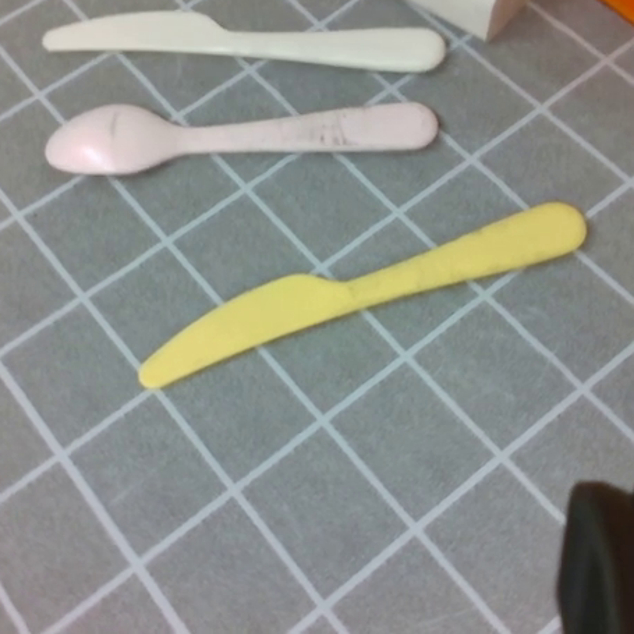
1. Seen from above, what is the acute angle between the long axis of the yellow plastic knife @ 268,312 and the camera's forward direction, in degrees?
73 degrees
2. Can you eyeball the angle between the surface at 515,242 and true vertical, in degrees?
86 degrees
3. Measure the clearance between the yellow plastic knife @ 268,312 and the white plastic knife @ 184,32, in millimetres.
81mm
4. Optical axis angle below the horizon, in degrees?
64 degrees
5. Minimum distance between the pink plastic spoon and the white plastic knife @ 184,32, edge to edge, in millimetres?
22mm
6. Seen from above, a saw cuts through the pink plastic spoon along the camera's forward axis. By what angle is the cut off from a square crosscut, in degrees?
3 degrees
